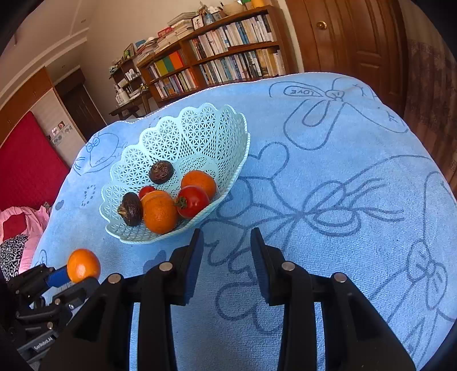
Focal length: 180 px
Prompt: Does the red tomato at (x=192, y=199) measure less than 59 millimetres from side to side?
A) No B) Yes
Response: B) Yes

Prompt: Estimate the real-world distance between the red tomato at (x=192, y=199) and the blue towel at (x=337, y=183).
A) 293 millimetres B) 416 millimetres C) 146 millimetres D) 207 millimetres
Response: C) 146 millimetres

